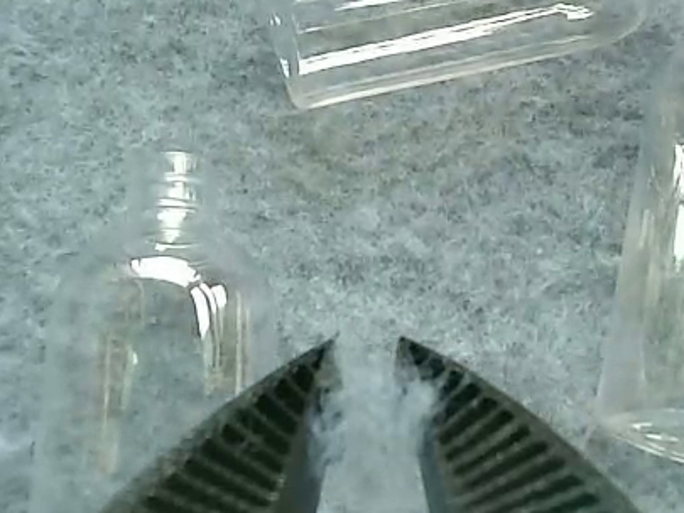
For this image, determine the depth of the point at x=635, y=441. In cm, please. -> 16.4 cm
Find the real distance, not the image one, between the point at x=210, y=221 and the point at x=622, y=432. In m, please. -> 0.106 m
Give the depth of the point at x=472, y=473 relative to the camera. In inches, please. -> 3.8 in
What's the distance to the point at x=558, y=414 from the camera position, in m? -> 0.166 m
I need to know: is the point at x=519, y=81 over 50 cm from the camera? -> nope
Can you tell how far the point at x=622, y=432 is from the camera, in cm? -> 16.4 cm
